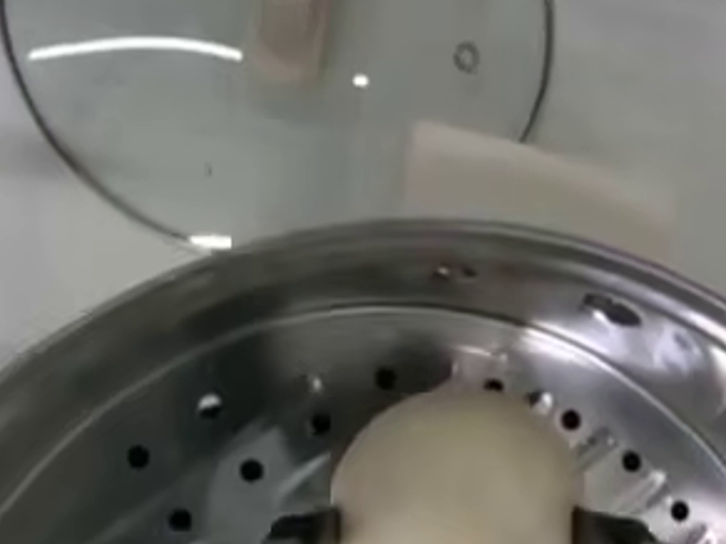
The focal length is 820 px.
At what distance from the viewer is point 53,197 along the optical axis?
40.1cm

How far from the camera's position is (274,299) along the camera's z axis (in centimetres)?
24.7

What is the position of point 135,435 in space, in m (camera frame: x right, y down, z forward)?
(-0.067, 0.049, 0.244)

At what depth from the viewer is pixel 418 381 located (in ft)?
0.840

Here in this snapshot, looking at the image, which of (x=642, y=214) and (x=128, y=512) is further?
(x=642, y=214)

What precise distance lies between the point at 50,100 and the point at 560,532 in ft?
1.055

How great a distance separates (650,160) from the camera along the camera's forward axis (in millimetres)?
447

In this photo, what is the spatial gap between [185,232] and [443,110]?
0.484 feet

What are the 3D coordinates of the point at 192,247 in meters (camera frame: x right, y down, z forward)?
(-0.082, -0.011, 0.403)

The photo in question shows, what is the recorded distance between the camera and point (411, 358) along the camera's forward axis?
256 millimetres

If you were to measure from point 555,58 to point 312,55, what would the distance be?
0.445 feet

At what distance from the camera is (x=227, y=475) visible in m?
0.250

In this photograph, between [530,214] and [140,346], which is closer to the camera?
[140,346]

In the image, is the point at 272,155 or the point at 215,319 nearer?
the point at 215,319

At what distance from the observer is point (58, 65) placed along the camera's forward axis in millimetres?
417

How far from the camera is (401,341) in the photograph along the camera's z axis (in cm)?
25.5

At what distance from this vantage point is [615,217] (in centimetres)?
43.5

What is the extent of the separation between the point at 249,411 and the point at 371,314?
1.88 inches

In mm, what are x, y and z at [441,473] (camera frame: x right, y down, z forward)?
(22, 56, 222)

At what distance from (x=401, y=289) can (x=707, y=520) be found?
4.84 inches

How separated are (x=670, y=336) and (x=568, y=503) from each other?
61 millimetres
